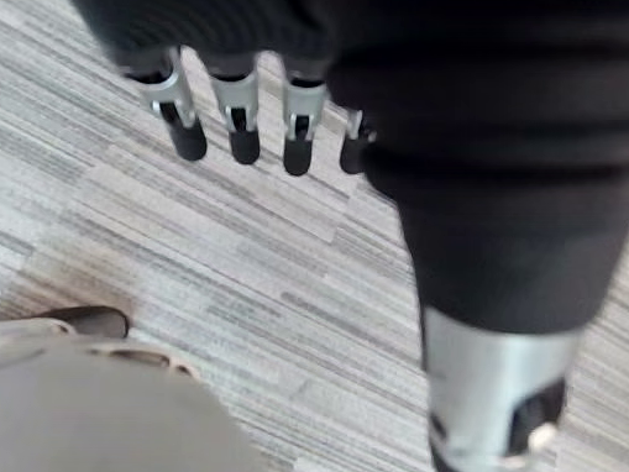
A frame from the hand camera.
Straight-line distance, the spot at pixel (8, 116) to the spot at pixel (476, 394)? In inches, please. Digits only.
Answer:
24.8
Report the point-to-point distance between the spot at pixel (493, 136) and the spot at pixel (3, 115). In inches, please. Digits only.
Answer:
24.6
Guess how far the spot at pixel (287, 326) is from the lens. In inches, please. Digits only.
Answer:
22.2
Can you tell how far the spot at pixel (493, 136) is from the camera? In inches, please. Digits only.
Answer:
3.5
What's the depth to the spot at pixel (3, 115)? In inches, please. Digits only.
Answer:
19.1
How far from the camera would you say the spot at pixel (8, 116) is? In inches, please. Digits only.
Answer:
19.1
